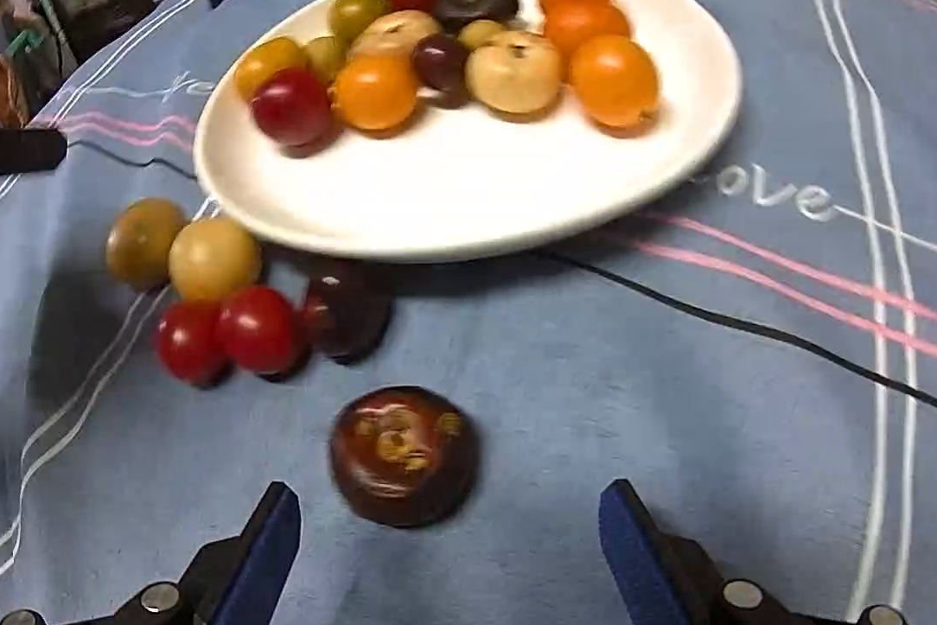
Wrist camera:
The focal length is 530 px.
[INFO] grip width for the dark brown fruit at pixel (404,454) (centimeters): 4.1
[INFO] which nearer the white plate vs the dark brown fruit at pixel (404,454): dark brown fruit
